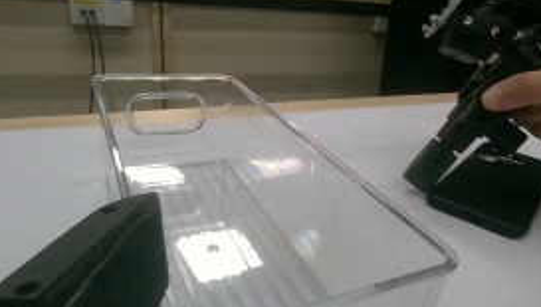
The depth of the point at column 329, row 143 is 0.434 metres.
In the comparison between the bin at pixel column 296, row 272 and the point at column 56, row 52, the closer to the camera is the bin at pixel column 296, row 272.
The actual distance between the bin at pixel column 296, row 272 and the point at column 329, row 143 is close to 0.211 metres.
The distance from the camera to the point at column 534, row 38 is 0.282 metres.
